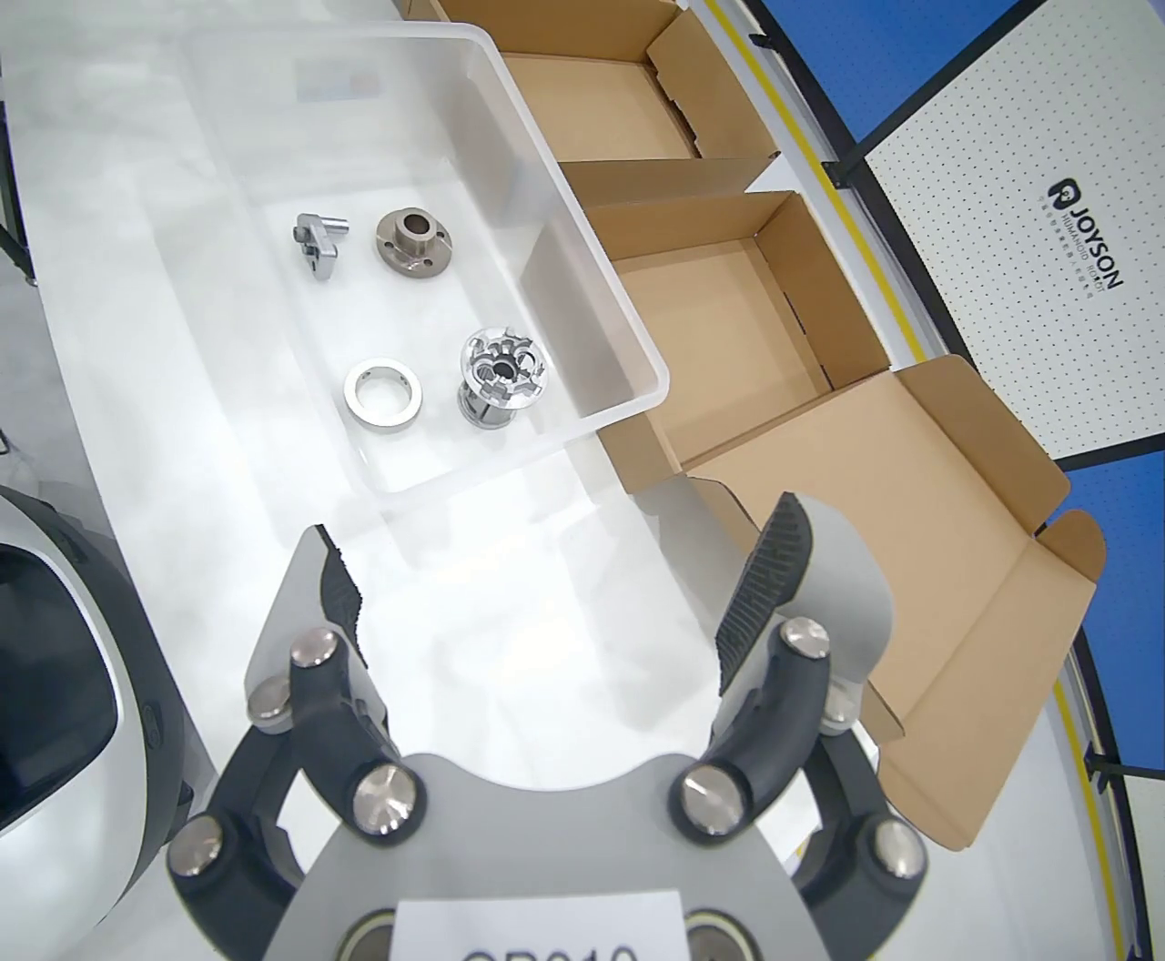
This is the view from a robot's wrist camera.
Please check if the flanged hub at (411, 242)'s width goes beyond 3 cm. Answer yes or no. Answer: Yes
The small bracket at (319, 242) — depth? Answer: 28.7 cm
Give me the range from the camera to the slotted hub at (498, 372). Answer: 27.9 cm
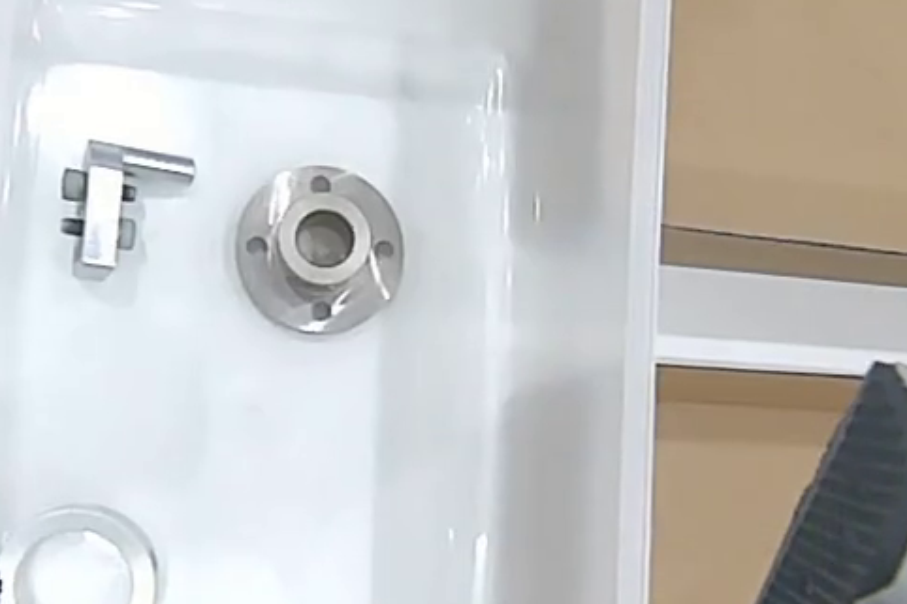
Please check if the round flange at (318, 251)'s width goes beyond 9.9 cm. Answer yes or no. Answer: No
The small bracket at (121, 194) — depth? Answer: 28.8 cm
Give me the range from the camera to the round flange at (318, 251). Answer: 30.4 cm
